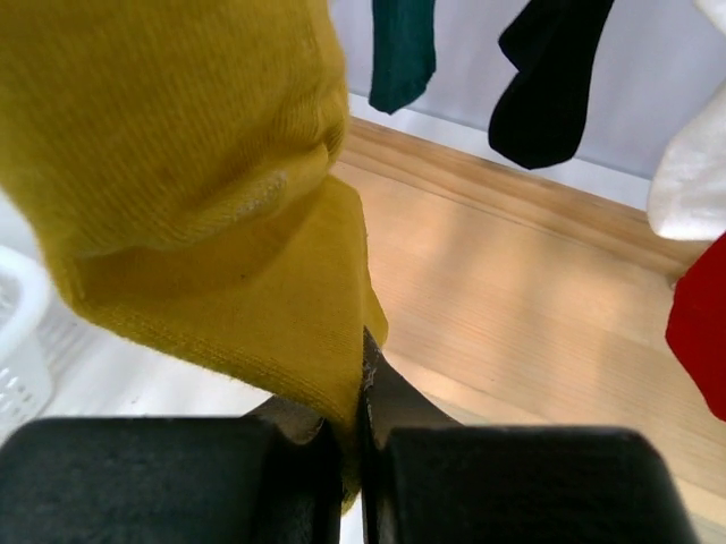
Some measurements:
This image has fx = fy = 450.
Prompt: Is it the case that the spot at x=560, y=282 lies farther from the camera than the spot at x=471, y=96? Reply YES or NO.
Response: NO.

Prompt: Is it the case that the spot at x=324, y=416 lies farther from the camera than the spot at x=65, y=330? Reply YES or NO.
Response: NO.

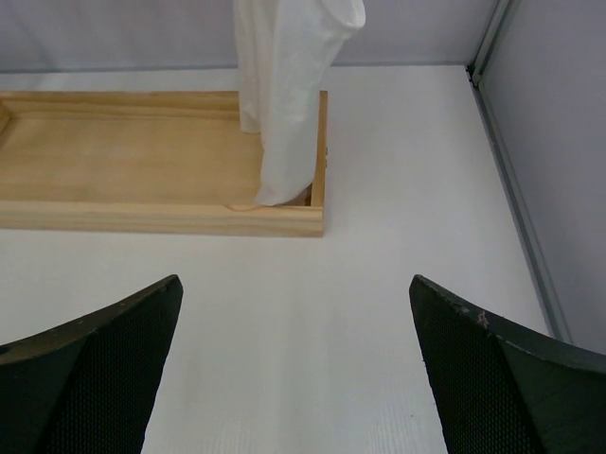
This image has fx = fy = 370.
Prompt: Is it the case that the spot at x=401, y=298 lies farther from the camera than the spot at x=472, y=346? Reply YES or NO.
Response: YES.

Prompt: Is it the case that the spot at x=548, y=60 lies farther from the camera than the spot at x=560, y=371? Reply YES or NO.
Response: YES.

